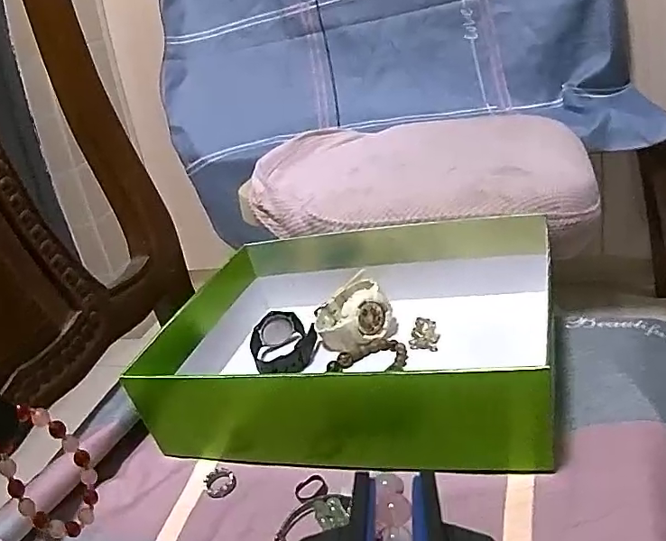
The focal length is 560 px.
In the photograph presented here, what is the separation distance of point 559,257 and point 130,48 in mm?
1266

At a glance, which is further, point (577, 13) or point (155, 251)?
point (577, 13)

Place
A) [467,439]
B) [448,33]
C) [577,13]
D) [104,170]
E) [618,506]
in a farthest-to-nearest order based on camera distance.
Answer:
[448,33]
[577,13]
[104,170]
[467,439]
[618,506]

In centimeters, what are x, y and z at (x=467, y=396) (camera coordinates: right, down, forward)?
(6.6, 6.2, 26.6)

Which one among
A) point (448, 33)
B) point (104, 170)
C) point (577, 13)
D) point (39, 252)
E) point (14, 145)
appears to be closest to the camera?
point (39, 252)

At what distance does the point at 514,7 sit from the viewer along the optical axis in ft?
3.089

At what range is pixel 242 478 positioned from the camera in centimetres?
33.5

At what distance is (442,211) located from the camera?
475 millimetres

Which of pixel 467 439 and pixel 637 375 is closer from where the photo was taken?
pixel 467 439

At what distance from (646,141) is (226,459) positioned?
2.599ft

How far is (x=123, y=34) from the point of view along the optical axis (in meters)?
1.308

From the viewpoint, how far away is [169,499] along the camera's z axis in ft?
1.090

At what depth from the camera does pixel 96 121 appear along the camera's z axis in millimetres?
440

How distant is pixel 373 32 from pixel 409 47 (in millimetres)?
78

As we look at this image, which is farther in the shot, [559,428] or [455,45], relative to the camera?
[455,45]

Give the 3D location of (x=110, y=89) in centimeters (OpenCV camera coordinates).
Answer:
(-59.7, -49.4, 135.1)

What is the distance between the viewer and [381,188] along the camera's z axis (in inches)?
21.15

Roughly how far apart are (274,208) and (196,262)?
1052 millimetres

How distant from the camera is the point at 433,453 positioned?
0.292m

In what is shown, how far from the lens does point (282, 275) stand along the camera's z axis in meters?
0.513

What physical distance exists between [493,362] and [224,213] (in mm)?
818

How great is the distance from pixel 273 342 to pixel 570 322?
239 millimetres

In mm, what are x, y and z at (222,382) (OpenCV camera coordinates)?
(-65, 64, 316)
